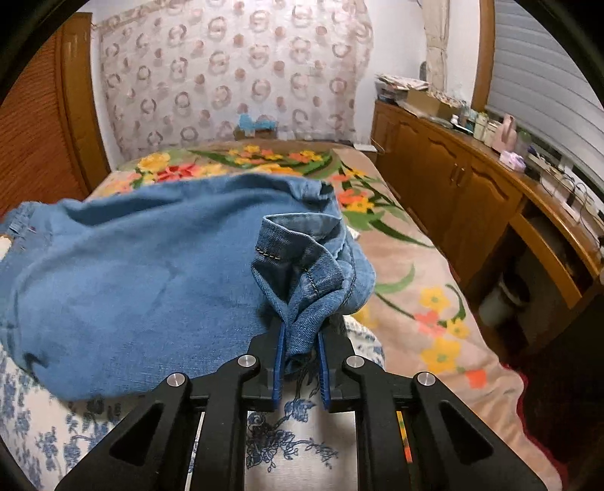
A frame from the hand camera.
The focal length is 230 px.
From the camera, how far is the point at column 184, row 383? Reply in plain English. Relative to the camera, the point at column 184, row 383 sits at a depth of 0.065 m.
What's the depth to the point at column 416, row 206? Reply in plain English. Measured from the camera, the point at column 416, row 206 is 1.381 m away.
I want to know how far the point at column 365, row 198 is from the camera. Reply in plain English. From the look of it, the point at column 365, row 198 is 0.828 m from the camera.
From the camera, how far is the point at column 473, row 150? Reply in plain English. The estimated depth of the point at column 473, row 150 from the camera is 0.805 m.
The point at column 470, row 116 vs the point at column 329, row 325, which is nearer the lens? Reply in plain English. For the point at column 470, row 116 versus the point at column 329, row 325, closer to the camera is the point at column 329, row 325.
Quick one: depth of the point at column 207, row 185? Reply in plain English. The point at column 207, row 185 lies at roughly 0.242 m from the camera.
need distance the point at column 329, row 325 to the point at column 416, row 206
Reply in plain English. The 3D distance between the point at column 329, row 325 and the point at column 416, row 206 comes to 1.537 m.
